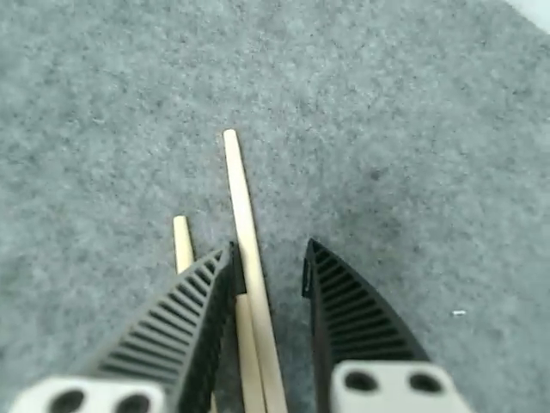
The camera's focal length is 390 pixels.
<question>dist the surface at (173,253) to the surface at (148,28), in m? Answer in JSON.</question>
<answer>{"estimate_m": 0.086}</answer>
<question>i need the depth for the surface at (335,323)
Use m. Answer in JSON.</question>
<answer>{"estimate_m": 0.092}</answer>
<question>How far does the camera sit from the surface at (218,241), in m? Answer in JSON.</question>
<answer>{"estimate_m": 0.127}</answer>
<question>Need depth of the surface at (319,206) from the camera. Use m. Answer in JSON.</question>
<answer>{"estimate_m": 0.140}</answer>
